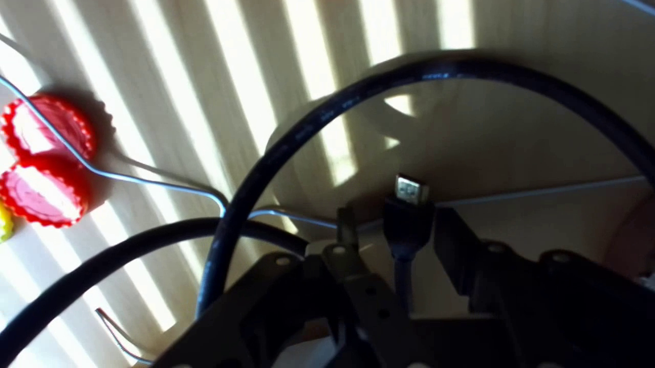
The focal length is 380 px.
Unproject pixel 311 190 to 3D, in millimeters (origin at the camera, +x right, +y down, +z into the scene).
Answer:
(-8, 2, 164)

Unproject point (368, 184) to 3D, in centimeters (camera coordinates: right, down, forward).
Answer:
(1.7, -0.1, 16.4)

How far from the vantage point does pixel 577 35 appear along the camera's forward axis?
141mm

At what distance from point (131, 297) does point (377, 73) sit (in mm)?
157

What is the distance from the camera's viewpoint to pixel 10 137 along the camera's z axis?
14.1 cm

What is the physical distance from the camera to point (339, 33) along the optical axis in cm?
13.7

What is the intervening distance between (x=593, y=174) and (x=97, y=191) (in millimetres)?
215

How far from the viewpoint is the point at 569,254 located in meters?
0.12

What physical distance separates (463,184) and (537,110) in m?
0.04

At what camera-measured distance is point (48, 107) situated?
13.8 cm

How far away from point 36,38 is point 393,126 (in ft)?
0.44

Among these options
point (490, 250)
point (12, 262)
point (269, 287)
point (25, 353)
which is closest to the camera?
point (269, 287)

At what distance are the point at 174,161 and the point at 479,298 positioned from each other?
126 mm

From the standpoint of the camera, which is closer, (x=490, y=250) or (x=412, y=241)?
(x=490, y=250)

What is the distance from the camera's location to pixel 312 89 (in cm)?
14.5

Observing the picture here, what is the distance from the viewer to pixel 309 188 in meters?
0.16

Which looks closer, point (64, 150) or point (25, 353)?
point (64, 150)

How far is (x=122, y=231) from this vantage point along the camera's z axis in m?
0.17

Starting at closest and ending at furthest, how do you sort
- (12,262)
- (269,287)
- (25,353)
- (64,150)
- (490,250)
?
(269,287)
(490,250)
(64,150)
(12,262)
(25,353)

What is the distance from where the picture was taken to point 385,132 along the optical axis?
0.15 meters

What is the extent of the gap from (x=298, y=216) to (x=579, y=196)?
128 mm

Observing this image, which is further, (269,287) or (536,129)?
(536,129)

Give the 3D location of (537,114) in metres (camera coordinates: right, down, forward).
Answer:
(0.085, -0.029, 0.154)
